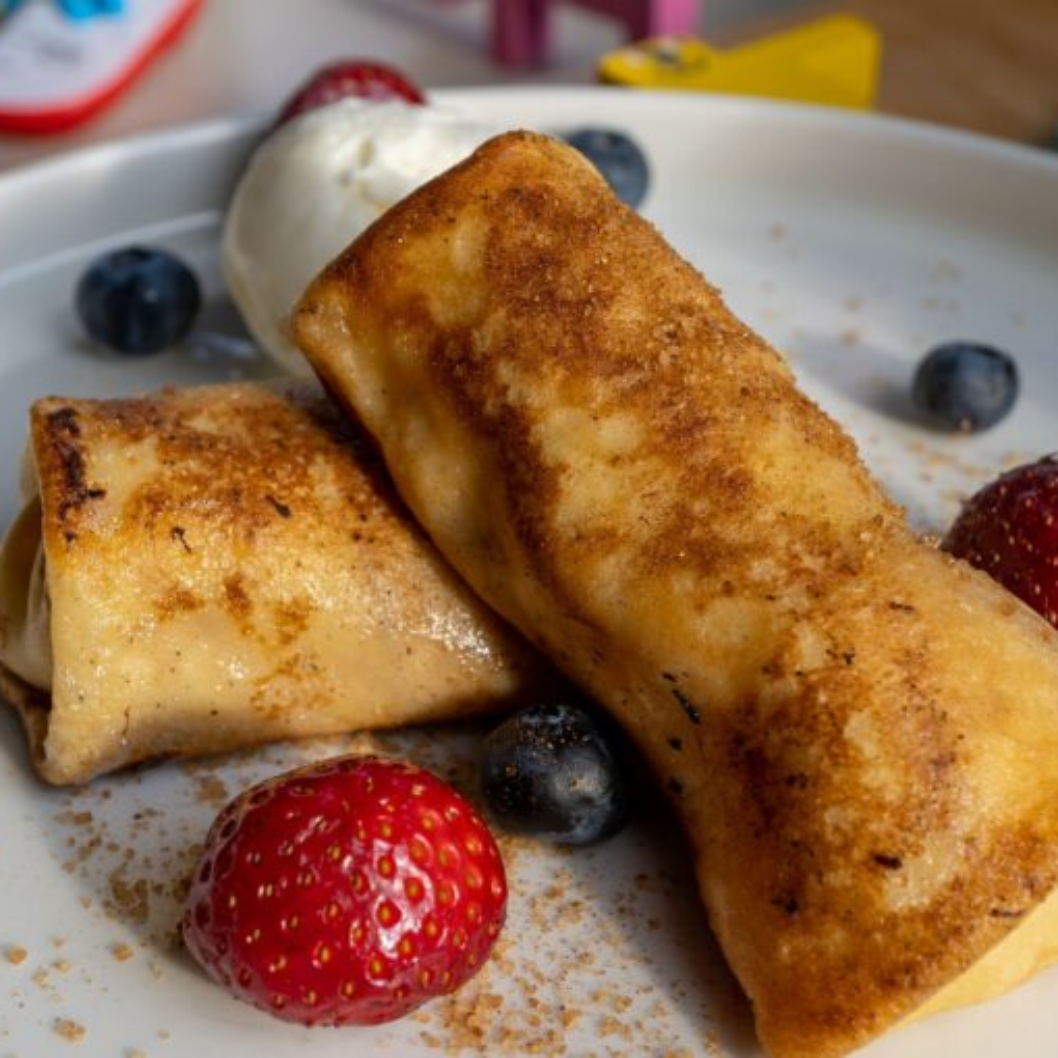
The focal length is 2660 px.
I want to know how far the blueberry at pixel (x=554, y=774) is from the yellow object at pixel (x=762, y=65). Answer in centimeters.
Around 18 cm.
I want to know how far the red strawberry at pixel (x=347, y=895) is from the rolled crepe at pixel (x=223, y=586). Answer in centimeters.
Around 5 cm.
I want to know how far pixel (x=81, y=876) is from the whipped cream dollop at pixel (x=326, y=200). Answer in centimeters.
Around 10 cm.
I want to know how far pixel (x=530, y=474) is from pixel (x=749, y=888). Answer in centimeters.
Around 5 cm.
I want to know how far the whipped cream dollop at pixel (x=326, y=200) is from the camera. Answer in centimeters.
Depth: 35 cm.
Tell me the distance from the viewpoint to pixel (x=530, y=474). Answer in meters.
Roughly 0.29 m.
